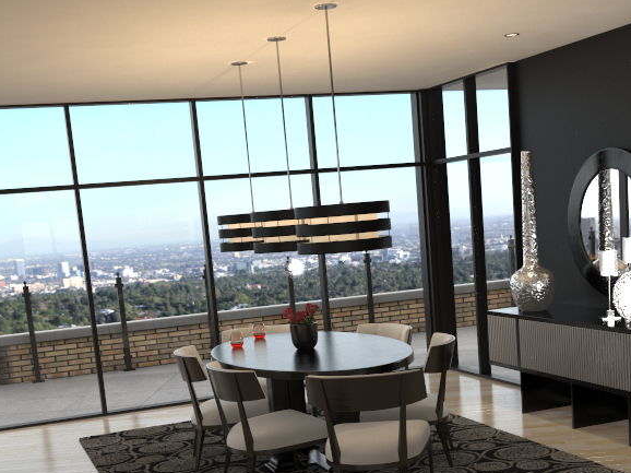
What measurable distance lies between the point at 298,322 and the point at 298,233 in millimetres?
1053

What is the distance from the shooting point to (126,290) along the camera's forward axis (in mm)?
8745

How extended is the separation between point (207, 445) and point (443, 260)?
11.6ft

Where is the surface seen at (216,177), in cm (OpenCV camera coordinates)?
(-89, -52, 897)

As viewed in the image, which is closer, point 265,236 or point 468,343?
point 265,236

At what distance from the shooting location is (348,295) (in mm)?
9438

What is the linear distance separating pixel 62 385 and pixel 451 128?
14.0ft

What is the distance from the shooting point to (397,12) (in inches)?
229

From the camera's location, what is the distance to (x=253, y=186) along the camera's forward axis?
914 centimetres

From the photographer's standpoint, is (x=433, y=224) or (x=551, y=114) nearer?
(x=551, y=114)

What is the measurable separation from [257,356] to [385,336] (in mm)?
1241

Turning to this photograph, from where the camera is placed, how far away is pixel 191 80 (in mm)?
7835

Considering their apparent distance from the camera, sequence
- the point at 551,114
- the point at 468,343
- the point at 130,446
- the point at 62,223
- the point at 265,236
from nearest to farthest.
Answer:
the point at 265,236, the point at 130,446, the point at 551,114, the point at 62,223, the point at 468,343

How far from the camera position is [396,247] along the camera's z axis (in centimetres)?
960

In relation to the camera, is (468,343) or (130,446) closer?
(130,446)

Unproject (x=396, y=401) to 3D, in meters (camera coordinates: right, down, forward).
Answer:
(0.42, 0.84, 4.91)

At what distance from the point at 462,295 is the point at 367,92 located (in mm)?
2126

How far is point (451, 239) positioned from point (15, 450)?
4.47m

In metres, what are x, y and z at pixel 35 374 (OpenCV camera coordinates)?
(-2.47, 1.21, 8.48)

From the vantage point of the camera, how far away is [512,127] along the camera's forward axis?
821 cm

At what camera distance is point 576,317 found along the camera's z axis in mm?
6794

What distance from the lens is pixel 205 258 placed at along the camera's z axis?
8.98 metres

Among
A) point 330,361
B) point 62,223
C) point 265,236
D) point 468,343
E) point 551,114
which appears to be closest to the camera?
point 330,361
